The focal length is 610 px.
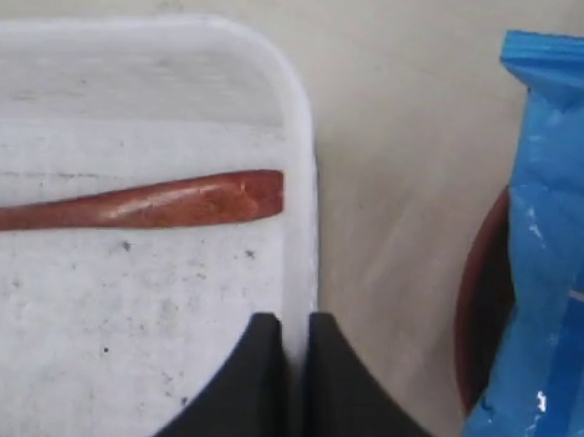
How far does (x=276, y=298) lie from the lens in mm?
181

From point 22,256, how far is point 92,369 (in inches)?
1.66

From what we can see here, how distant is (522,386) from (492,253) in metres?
0.04

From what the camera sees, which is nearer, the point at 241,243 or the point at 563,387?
the point at 563,387

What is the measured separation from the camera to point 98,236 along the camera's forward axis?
0.621ft

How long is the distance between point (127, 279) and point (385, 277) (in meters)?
0.08

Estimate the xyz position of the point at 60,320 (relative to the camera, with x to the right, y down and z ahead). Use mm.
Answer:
(-73, 32, 192)

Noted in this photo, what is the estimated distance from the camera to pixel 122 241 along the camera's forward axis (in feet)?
0.62

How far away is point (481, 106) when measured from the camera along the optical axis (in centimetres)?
17.7

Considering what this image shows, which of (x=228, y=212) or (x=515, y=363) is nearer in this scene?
(x=515, y=363)

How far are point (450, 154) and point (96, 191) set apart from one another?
107 mm

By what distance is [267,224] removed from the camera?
18.1 cm

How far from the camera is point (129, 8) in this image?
0.19 meters

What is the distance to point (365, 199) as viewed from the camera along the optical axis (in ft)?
0.60

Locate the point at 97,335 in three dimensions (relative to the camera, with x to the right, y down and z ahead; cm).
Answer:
(-6.1, 3.7, 19.1)

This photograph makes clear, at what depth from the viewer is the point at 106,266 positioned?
18.9 cm

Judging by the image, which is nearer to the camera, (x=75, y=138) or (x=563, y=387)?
(x=563, y=387)

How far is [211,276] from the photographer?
18.4 cm

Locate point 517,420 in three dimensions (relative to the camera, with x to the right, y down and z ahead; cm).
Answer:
(5.3, 4.8, 14.9)

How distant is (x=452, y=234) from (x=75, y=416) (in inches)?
5.06

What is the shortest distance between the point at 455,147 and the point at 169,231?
0.09m
